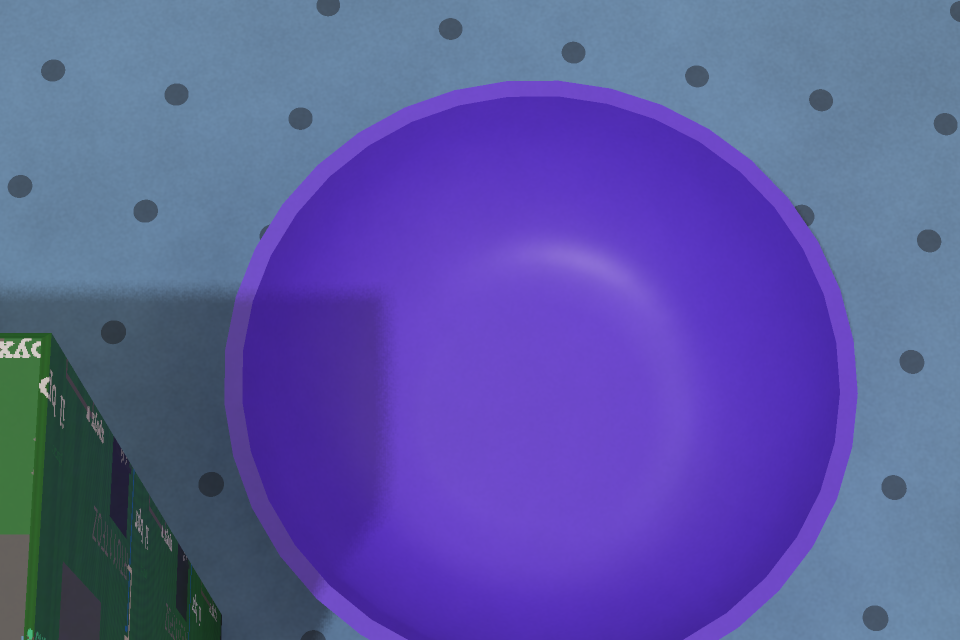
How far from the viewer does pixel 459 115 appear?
363mm

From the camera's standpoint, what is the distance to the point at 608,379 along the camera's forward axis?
1.229ft

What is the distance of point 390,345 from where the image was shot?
375 millimetres

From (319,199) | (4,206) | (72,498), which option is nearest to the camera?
(72,498)

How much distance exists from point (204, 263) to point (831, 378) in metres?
0.118

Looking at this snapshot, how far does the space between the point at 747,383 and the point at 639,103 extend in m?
0.054

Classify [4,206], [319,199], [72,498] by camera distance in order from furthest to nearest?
[4,206] → [319,199] → [72,498]

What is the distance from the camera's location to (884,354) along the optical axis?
38.1 centimetres

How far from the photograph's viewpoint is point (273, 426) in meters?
0.353

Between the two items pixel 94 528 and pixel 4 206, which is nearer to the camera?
pixel 94 528

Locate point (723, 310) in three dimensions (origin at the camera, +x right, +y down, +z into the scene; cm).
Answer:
(4.4, -0.2, 37.2)

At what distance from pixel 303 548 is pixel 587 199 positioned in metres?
0.085

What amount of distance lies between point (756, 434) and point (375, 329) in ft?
0.233

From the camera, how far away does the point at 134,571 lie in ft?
0.840

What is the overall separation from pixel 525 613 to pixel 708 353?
0.193 feet

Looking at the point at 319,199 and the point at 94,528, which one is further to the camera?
the point at 319,199

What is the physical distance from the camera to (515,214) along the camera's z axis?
37.8 cm

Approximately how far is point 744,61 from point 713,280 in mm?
51

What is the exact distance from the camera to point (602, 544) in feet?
1.199

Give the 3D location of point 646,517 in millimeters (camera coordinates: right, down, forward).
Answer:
(30, 35, 367)

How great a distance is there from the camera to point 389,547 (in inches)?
14.14

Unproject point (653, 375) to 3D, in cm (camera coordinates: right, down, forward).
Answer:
(3.2, 1.0, 37.5)
